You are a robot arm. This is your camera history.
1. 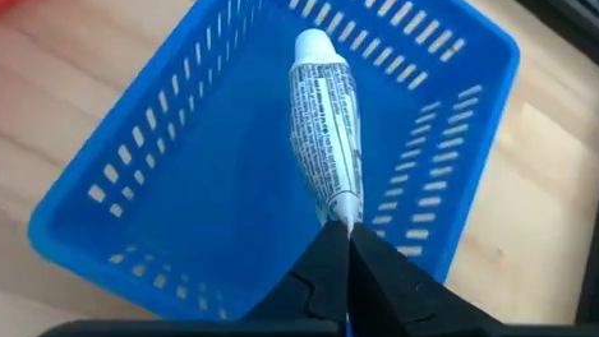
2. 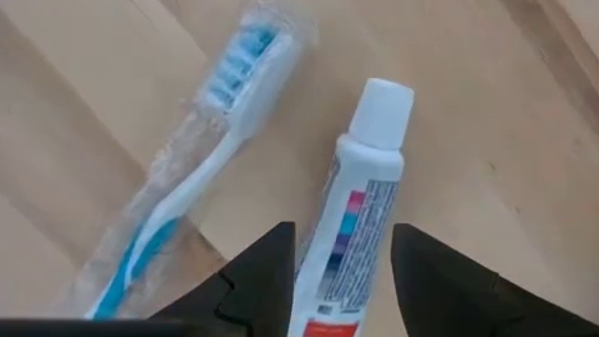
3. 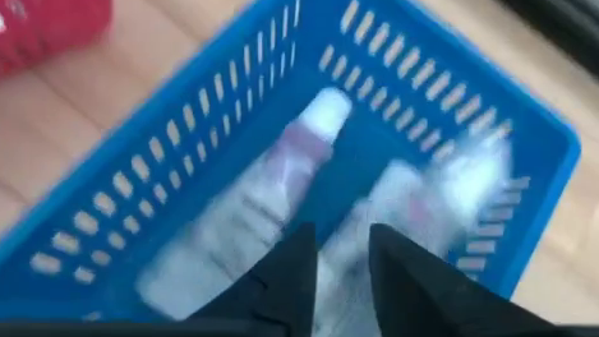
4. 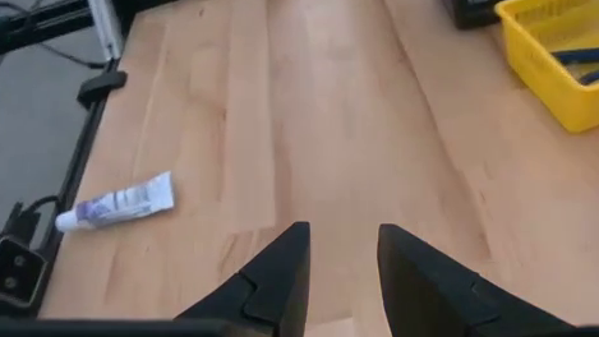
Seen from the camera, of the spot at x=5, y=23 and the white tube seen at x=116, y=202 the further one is the spot at x=5, y=23.
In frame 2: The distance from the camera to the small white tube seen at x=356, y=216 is 0.131 m.
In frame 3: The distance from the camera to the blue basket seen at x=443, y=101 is 0.156 m.
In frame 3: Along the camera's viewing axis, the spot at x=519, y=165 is 0.148 m out.
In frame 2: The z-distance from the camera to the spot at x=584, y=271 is 0.153 m.
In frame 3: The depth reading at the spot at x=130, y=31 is 0.181 m.
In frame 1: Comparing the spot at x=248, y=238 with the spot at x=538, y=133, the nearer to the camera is the spot at x=248, y=238.
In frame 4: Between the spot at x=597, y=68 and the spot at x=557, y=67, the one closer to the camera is the spot at x=557, y=67.
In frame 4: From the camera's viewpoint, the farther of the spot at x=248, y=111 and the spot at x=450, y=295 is the spot at x=248, y=111.
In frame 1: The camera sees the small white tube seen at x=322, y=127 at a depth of 0.125 m.
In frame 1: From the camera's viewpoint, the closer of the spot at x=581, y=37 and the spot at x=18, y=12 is the spot at x=18, y=12.
